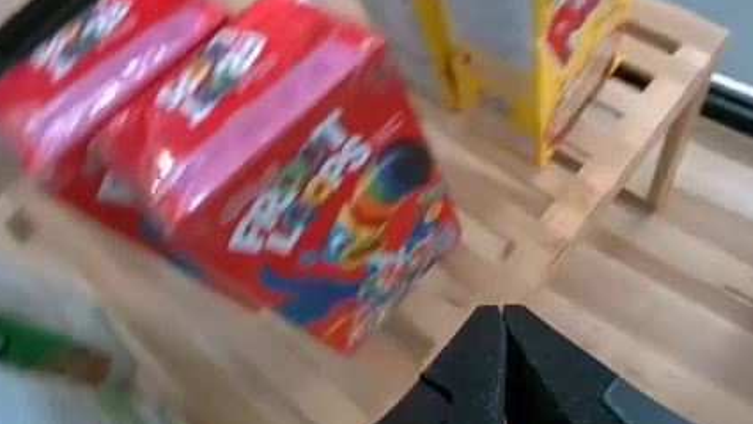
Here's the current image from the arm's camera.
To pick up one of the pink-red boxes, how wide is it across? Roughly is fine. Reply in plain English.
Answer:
The true width of one of the pink-red boxes is 74 millimeters.
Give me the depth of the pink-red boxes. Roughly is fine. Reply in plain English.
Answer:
Relative to the camera, the pink-red boxes sit at a depth of 158 millimeters.
